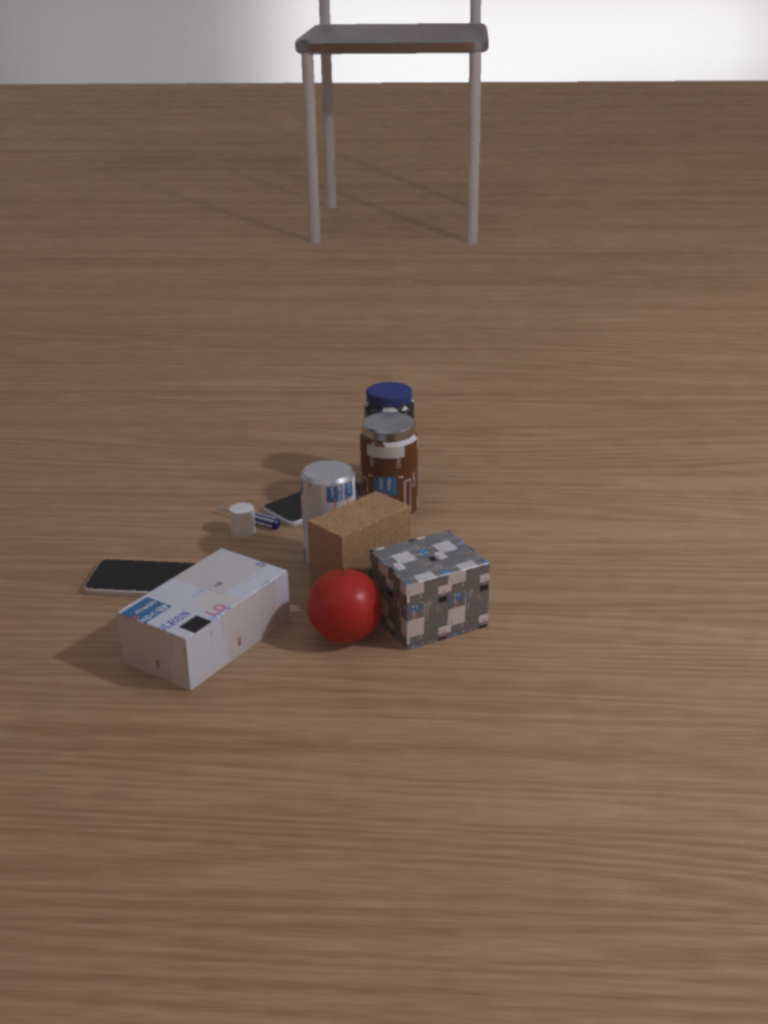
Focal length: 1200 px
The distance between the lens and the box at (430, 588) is 1.30 meters.
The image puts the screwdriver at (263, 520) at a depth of 1.58 meters.
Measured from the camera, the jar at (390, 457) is 1.55 meters away.
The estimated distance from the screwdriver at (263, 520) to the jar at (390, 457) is 0.19 meters.
